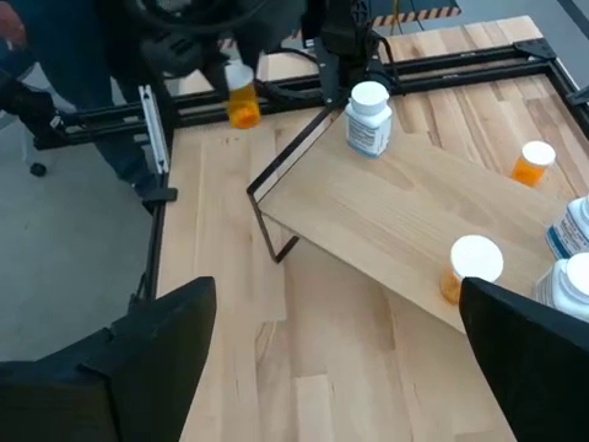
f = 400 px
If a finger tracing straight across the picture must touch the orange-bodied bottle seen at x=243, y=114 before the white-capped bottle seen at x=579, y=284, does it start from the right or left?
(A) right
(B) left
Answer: B
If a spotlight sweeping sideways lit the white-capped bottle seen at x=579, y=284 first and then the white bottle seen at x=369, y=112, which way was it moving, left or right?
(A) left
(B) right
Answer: A
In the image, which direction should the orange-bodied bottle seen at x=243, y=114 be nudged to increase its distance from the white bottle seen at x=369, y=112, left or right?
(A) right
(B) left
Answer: B
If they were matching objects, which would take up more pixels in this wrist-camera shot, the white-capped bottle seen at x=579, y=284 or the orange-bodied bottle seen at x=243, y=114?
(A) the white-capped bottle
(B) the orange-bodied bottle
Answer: A
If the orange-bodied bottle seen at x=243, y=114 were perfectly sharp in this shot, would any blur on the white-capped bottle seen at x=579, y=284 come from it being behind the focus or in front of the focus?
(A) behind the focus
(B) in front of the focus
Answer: B
